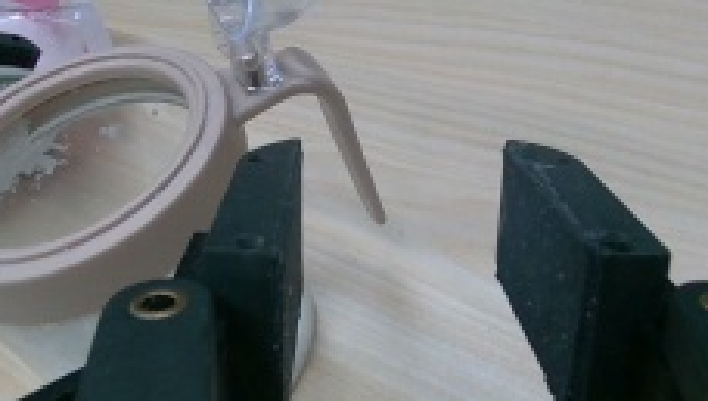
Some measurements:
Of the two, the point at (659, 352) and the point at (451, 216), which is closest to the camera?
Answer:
the point at (659, 352)
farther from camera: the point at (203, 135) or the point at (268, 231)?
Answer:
the point at (203, 135)
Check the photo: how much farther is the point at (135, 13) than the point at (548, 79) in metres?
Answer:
0.109 m
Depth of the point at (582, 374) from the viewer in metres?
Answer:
0.080 m
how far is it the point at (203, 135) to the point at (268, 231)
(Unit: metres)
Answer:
0.081 m
